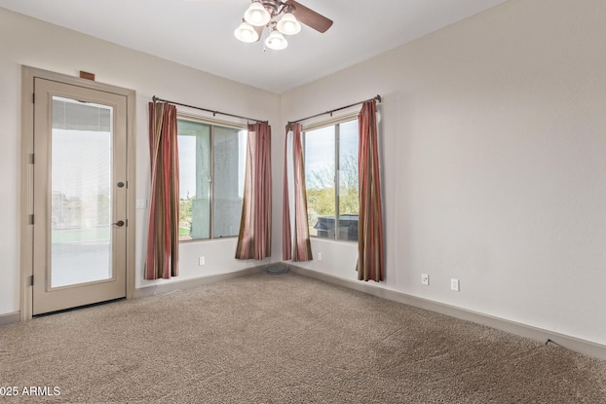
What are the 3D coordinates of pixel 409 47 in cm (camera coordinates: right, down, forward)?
(120, -174, 347)

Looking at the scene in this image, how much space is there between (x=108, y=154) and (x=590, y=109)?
4.53 m

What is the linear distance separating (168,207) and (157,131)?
0.93 m

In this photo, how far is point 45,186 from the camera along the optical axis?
3097 millimetres

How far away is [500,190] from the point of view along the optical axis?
2801mm

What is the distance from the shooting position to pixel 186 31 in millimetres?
3293

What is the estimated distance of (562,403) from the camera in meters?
1.80

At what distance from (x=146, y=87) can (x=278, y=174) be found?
7.42ft

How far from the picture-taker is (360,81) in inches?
156

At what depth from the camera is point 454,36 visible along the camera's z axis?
3106 millimetres

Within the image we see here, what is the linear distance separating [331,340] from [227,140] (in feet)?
10.6

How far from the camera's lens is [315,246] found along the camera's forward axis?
4.65m

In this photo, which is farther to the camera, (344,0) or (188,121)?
(188,121)

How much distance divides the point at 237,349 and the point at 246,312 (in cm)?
83

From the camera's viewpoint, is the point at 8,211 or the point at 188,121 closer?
the point at 8,211

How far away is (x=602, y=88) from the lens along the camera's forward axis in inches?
90.1

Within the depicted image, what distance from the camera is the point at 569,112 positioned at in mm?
2432

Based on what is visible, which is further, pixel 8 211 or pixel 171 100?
pixel 171 100

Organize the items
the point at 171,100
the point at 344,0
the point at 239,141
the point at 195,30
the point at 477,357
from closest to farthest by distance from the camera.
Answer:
the point at 477,357 < the point at 344,0 < the point at 195,30 < the point at 171,100 < the point at 239,141

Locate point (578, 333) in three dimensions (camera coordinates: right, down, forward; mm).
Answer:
(2138, 1022, 2405)

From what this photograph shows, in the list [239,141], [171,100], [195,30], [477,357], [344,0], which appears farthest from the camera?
[239,141]

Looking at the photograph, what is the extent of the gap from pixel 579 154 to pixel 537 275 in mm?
1017

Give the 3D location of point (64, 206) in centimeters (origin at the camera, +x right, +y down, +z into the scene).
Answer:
(-249, 5, 323)
